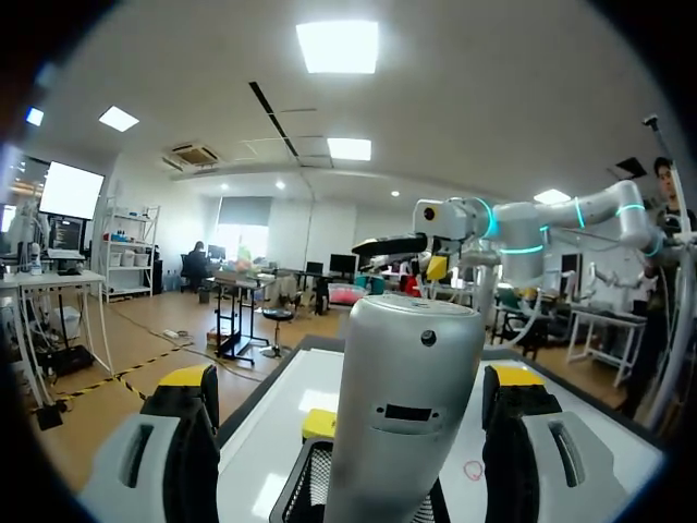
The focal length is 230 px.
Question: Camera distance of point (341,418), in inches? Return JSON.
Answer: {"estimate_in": 2.7}

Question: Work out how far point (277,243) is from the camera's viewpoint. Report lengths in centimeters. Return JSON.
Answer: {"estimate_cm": 472.0}

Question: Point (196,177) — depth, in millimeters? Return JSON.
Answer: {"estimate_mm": 3555}

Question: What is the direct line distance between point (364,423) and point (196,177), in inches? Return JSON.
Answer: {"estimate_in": 199.6}

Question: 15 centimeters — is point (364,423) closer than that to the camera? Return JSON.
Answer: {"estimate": true}

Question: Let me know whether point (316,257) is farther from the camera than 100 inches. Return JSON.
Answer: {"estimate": true}

